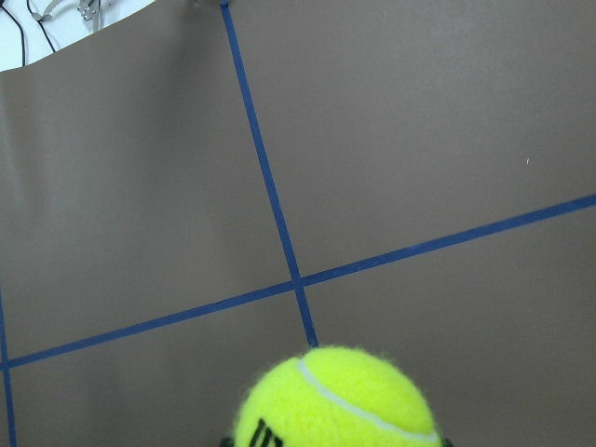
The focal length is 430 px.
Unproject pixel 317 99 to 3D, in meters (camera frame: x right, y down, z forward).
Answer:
(0.021, -0.136, 0.475)

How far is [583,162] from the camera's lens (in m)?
0.39

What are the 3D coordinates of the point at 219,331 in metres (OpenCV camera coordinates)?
(-0.086, 0.120, 0.469)

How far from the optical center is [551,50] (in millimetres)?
414

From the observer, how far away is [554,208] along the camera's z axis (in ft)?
1.29

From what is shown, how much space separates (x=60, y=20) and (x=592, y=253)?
0.85 metres

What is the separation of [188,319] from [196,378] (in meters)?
0.06

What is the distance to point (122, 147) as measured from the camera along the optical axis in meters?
0.54

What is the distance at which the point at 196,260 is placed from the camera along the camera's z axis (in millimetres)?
488

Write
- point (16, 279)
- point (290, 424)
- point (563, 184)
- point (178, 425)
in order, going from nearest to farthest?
1. point (290, 424)
2. point (563, 184)
3. point (178, 425)
4. point (16, 279)

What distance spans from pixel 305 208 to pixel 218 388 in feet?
0.71

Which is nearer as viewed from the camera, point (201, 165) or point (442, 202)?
point (442, 202)

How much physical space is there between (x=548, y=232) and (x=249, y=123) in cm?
32.8

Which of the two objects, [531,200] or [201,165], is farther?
[201,165]

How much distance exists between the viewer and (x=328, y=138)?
46.5 centimetres

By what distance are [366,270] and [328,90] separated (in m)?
0.20

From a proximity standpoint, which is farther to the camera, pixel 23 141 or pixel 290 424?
pixel 23 141

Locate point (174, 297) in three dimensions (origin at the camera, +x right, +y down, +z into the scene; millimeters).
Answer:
(-141, 86, 490)

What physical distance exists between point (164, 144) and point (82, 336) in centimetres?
25.2

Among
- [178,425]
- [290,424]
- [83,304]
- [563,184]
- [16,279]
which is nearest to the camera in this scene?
[290,424]

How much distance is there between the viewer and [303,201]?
46.3cm

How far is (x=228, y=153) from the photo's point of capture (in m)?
0.50

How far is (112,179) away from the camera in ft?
1.76
